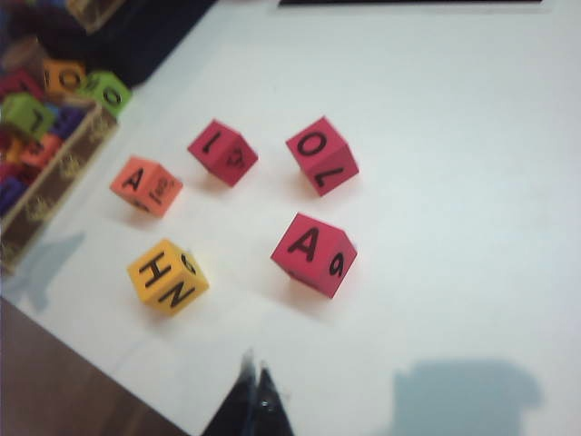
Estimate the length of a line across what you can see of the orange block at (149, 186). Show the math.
Physical size: about 6.9 cm
Edge pixels: (122, 168), (171, 201)
Size in the image = sqrt((171 - 122)^2 + (201 - 168)^2) = 59 px
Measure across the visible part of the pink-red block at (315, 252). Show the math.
Physical size: about 6.7 cm
Edge pixels: (284, 235), (347, 270)
Size in the image = sqrt((347 - 284)^2 + (270 - 235)^2) = 72 px
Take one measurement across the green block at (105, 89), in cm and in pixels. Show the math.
Physical size: about 4.8 cm
Edge pixels: (98, 102), (114, 75)
Size in the image = sqrt((114 - 98)^2 + (102 - 75)^2) = 31 px
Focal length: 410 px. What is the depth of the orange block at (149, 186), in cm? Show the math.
Distance from the camera = focal length * physical size / size in the image = 410 * 6.9 / 59 = 47.9 cm
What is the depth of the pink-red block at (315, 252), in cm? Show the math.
Distance from the camera = focal length * physical size / size in the image = 410 * 6.7 / 72 = 38.2 cm
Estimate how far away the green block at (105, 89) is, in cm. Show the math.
Distance from the camera = focal length * physical size / size in the image = 410 * 4.8 / 31 = 63.5 cm
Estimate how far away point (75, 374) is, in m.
1.386
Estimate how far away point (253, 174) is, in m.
0.490
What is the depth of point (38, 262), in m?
0.552
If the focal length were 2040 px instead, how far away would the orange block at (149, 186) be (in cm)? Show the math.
Distance from the camera = focal length * physical size / size in the image = 2040 * 6.9 / 59 = 238.6 cm
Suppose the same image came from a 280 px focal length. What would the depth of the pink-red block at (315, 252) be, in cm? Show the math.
Distance from the camera = focal length * physical size / size in the image = 280 * 6.7 / 72 = 26.1 cm
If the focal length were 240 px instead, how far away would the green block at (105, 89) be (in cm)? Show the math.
Distance from the camera = focal length * physical size / size in the image = 240 * 4.8 / 31 = 37.2 cm
